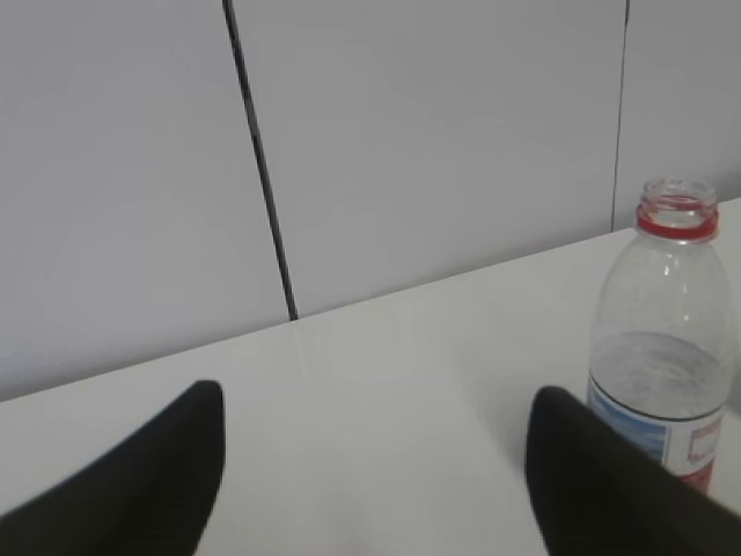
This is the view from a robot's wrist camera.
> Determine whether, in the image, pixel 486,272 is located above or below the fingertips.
In the image, pixel 486,272 is above the fingertips.
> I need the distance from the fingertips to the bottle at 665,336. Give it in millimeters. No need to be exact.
The gap is 195 millimetres.
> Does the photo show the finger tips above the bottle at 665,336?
No.
